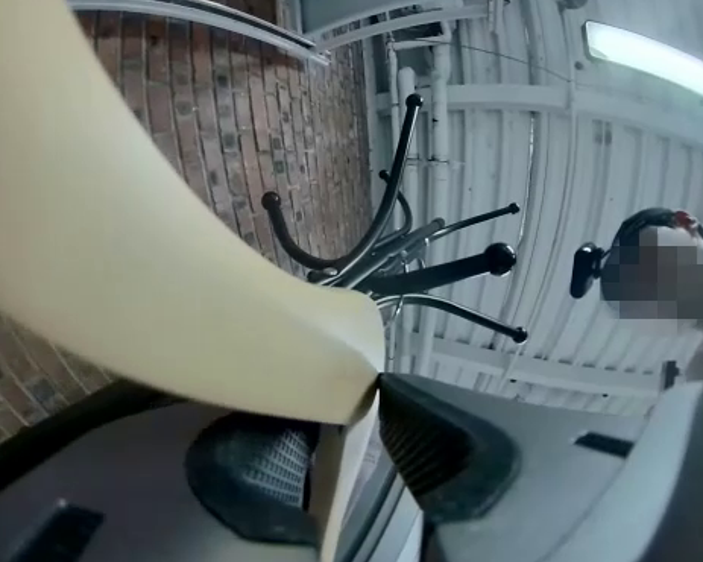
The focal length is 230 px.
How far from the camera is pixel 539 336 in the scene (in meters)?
1.538

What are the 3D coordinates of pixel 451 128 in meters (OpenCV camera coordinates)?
(0.667, -0.995, 1.249)

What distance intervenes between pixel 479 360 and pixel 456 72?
2143 mm

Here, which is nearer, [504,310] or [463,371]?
[504,310]

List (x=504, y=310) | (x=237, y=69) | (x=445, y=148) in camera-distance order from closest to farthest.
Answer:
(x=237, y=69) < (x=445, y=148) < (x=504, y=310)

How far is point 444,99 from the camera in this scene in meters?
0.885

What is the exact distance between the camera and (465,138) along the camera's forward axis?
4.042 ft

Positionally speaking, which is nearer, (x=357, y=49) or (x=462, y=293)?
(x=357, y=49)

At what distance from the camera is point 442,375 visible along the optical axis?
2202mm

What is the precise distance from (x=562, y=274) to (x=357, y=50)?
1929 mm

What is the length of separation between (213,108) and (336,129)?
60.4cm

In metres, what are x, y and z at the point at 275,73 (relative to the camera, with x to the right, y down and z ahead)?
(-0.252, -0.680, 0.562)

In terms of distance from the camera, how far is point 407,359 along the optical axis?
1.834 m

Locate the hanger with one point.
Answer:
(88, 219)

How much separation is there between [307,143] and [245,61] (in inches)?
14.46

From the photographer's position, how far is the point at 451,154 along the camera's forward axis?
1.331 metres

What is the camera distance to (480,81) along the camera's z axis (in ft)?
3.338

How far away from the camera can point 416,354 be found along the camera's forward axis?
6.013 ft
